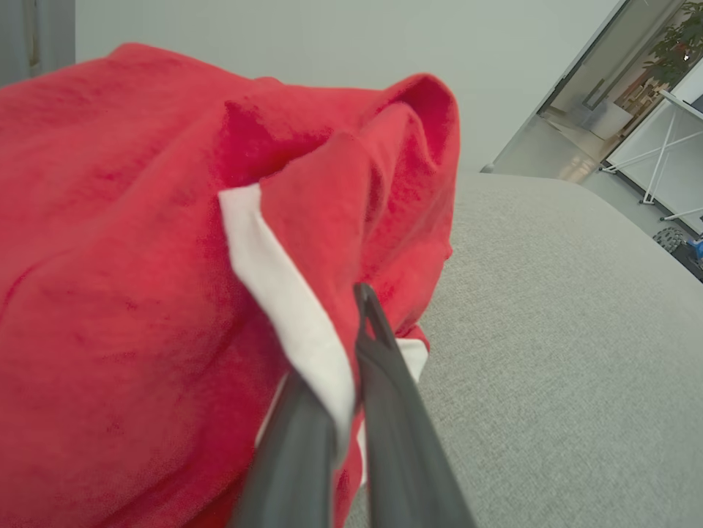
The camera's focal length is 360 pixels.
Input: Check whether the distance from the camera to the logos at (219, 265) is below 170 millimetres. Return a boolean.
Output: The camera can't see the logos from here.
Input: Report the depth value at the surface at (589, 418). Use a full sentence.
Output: By my estimate, the surface at (589, 418) is 224 millimetres from the camera.
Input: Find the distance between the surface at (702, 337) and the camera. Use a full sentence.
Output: From the viewpoint of this photo, the surface at (702, 337) is 420 millimetres away.
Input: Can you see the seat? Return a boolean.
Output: True
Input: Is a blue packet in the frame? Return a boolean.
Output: False
